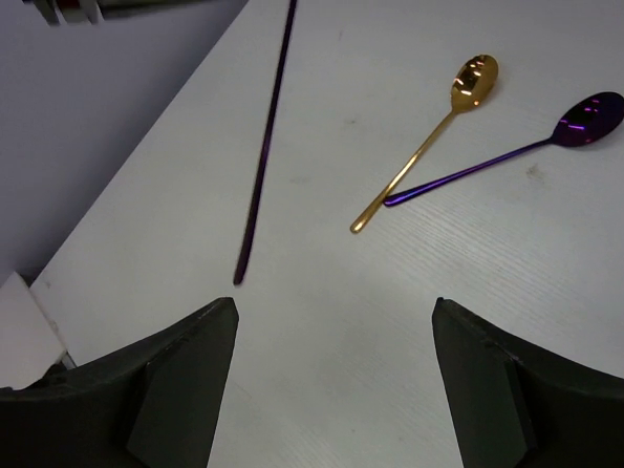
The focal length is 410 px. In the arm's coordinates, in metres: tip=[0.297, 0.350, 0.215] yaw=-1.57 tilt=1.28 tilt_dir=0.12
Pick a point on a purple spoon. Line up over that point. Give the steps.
Purple spoon: at (600, 112)
Going straight down, the gripper lands at: (434, 371)
Error right in the picture ≈ 0.153 m
Error up in the picture ≈ 0.186 m
Picture right, in the arm's axes = (cos(yaw), sin(yaw)) = (cos(-1.57), sin(-1.57)) = (0.001, -1.000)
Picture up, in the arm's axes = (-sin(yaw), cos(yaw)) = (1.000, 0.001)
Move = error right × picture right + error up × picture up = 0.153 × (0.001, -1.000) + 0.186 × (1.000, 0.001) = (0.186, -0.153) m
Goal = tip + move = (0.297, 0.350) + (0.186, -0.153) = (0.483, 0.197) m
Distance to move = √(0.186² + (-0.153)²) = 0.241 m
Lined up before the move (within 0.02 m)? 0.241 ≥ 0.02, so no
